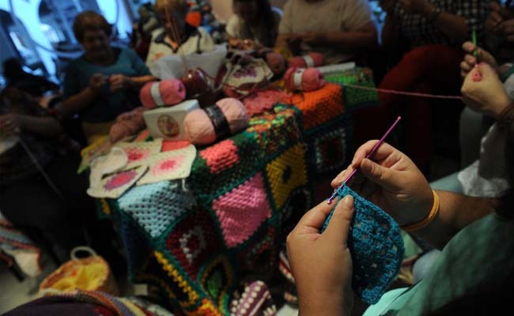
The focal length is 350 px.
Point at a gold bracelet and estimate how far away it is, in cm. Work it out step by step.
Location: (425, 219)
Opposite edges: (410, 231), (438, 195)
Apparent size = sqrt((438 - 410)**2 + (231 - 195)**2) = 46 px
Real size ~ 6.8 cm
Distance from the camera = focal length * real size / apparent size = 350 * 6.8 / 46 = 51.7 cm
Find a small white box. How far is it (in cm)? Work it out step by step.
Location: (169, 120)
Opposite edges: (149, 129), (199, 107)
Apparent size = sqrt((199 - 149)**2 + (129 - 107)**2) = 55 px
Real size ~ 13.3 cm
Distance from the camera = focal length * real size / apparent size = 350 * 13.3 / 55 = 84.6 cm
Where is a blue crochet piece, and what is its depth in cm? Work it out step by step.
Location: (372, 247)
Opposite edges: (350, 189), (377, 301)
Apparent size = sqrt((377 - 350)**2 + (301 - 189)**2) = 115 px
Real size ~ 15.3 cm
Distance from the camera = focal length * real size / apparent size = 350 * 15.3 / 115 = 46.6 cm
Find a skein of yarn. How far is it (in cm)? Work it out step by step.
Location: (216, 121)
Opposite edges: (186, 132), (246, 110)
Apparent size = sqrt((246 - 186)**2 + (132 - 110)**2) = 64 px
Real size ~ 14.3 cm
Distance from the camera = focal length * real size / apparent size = 350 * 14.3 / 64 = 78.2 cm
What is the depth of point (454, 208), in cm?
53.1
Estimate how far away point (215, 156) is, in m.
0.77
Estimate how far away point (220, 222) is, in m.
0.80
